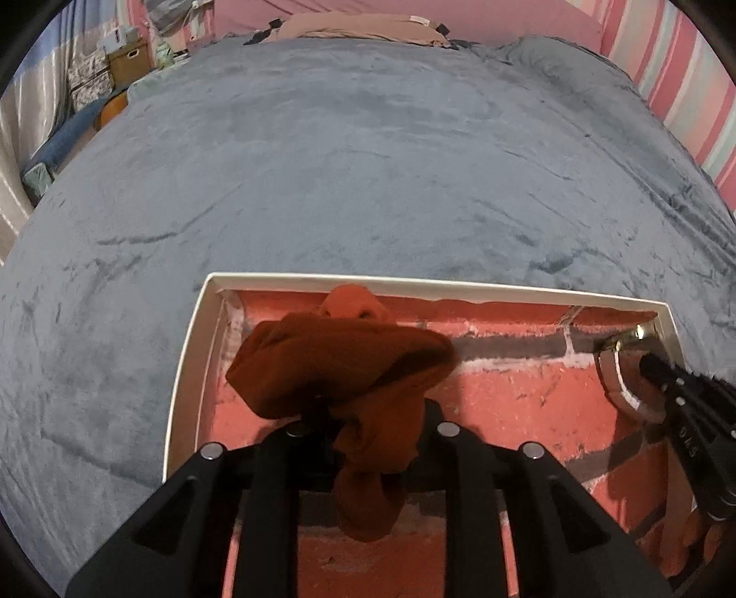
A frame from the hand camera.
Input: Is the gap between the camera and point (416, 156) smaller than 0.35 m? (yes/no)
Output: yes
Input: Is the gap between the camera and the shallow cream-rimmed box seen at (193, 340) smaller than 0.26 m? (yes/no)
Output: yes
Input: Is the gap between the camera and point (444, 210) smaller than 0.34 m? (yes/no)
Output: yes
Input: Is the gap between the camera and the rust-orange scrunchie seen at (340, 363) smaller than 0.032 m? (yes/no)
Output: no
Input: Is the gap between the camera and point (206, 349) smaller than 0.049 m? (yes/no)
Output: no
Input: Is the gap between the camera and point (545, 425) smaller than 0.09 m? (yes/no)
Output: no
